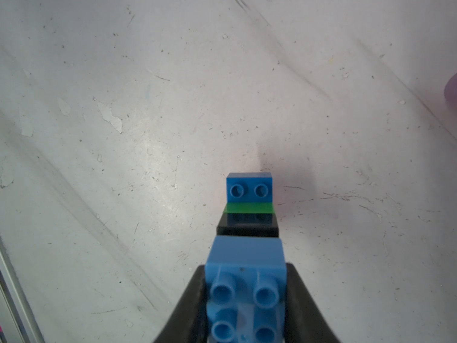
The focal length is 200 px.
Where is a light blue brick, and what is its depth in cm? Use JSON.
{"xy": [245, 268], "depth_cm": 7.9}
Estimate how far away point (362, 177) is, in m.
0.189
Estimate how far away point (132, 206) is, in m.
0.208
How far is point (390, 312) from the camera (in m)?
0.204
